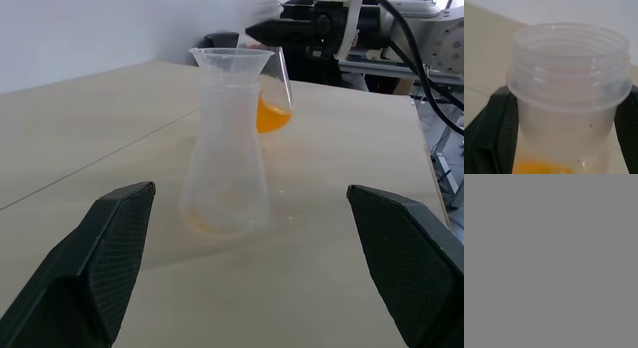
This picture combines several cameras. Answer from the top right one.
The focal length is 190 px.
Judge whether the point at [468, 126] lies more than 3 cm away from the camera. yes
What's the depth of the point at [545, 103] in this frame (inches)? It's 2.9 in away.
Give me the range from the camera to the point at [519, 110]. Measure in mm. The point at [519, 110] sits about 78 mm away.
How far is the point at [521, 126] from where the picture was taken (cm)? The depth is 8.4 cm.
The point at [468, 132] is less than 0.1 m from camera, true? yes
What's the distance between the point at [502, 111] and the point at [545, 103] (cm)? I get 1.6 cm.
